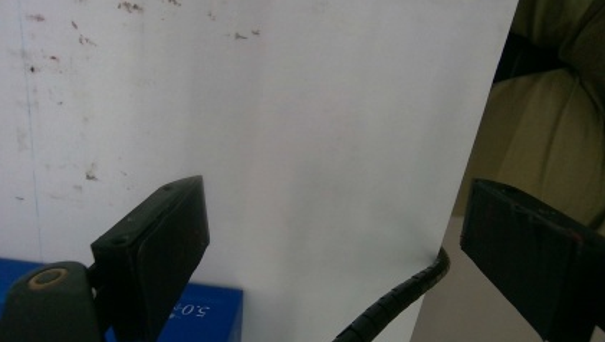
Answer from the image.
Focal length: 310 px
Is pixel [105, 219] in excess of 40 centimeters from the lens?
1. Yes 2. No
2.
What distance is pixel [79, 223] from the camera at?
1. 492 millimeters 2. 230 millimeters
2.
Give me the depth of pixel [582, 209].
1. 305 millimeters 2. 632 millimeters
1.
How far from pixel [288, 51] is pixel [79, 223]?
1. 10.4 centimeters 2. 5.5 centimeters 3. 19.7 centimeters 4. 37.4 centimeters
3.
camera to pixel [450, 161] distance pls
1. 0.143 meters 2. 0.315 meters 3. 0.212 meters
3.
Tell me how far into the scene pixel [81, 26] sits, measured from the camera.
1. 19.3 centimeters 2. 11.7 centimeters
1.
